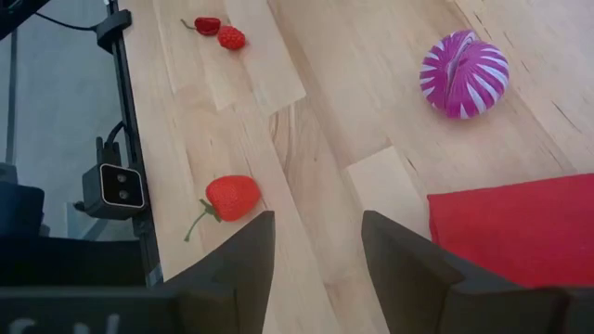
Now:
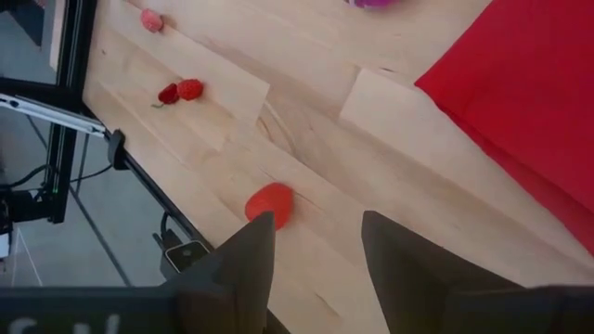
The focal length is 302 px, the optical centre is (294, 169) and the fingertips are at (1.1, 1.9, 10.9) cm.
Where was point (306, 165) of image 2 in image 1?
[288, 184]
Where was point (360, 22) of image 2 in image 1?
[415, 111]
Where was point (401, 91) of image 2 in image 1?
[410, 190]
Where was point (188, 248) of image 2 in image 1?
[125, 174]
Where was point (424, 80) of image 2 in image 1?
[437, 198]
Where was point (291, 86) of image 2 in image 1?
[324, 111]
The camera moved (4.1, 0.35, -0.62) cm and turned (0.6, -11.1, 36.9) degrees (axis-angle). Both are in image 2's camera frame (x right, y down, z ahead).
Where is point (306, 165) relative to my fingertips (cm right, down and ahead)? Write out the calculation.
Match in image 1: (288, 184)
Lens distortion: small
Without the rotation = (288, 184) rotated by (-0.6, 11.1, -36.9) degrees = (355, 169)
Shift in x = 355 − 306 = 49 px
Pixels from centre = 355 − 294 = 61 px
Depth = (focal length × move right − pixels from centre × move ahead) / shift = (302 × 4.1 − 61 × (-0.62)) / 49 = (1238.2 − (-37.82)) / 49 = 1276.02 / 49 = 26.0 cm
Right of the camera = (x − centre x) × depth / focal length = (306 − 294) × 26.0 / 302 = 1.0 cm
Down from the camera = (y − centre y) × depth / focal length = (165 − 169) × 26.0 / 302 = -0.3 cm
Offset = (right, down, depth) − fingertips = (1.0, -0.3, 26.0) − (1.1, 1.9, 10.9) = (-0.1, -2.2, 15.1) cm
Between the fingers? no
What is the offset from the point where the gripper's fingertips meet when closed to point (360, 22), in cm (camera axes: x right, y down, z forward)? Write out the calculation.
Match in image 1: (415, 111)
Lens distortion: small
Without the rotation = (415, 111) rotated by (-0.6, 11.1, -36.9) degrees = (419, 24)
Shift in x = 419 − 360 = 59 px
Pixels from centre = 419 − 294 = 125 px
Depth = (focal length × move right − pixels from centre × move ahead) / shift = (302 × 4.1 − 125 × (-0.62)) / 59 = (1238.2 − (-77.5)) / 59 = 1315.7 / 59 = 22.3 cm
Right of the camera = (x − centre x) × depth / focal length = (360 − 294) × 22.3 / 302 = 4.9 cm
Down from the camera = (y − centre y) × depth / focal length = (22 − 169) × 22.3 / 302 = -10.9 cm
Offset = (right, down, depth) − fingertips = (4.9, -10.9, 22.3) − (1.1, 1.9, 10.9) = (3.8, -12.8, 11.4) cm
Between the fingers? no
